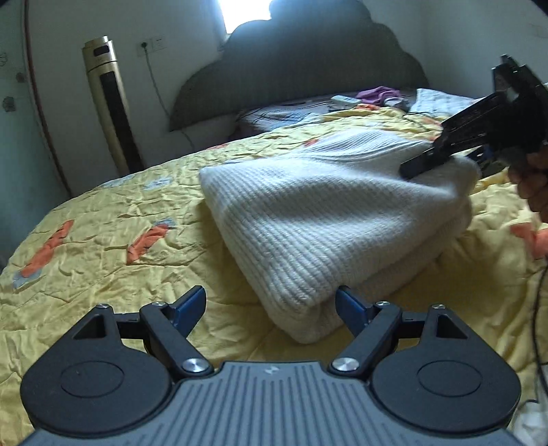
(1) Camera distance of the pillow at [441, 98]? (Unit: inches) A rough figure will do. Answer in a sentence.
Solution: The pillow at [441, 98] sits 35in from the camera.
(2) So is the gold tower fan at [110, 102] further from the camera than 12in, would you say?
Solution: Yes
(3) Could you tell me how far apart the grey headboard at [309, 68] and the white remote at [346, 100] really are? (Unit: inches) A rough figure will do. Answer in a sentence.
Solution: Measured point to point, the grey headboard at [309, 68] and the white remote at [346, 100] are 20in apart.
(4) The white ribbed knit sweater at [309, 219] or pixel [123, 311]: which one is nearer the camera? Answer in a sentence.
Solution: Of the white ribbed knit sweater at [309, 219] and pixel [123, 311], the lower depth value goes to the white ribbed knit sweater at [309, 219].
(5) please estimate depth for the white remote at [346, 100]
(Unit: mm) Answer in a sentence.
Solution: The white remote at [346, 100] lies at roughly 1127mm from the camera.
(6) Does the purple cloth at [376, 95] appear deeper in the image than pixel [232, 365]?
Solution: Yes
